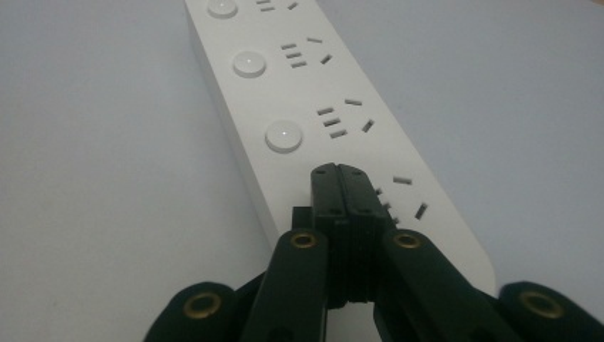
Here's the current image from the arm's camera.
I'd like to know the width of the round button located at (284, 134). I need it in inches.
approx. 0.6 inches

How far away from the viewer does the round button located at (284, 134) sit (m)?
approx. 0.132 meters

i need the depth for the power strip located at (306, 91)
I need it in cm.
approx. 14.6 centimeters

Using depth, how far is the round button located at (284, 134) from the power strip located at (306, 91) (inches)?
approx. 1.1 inches

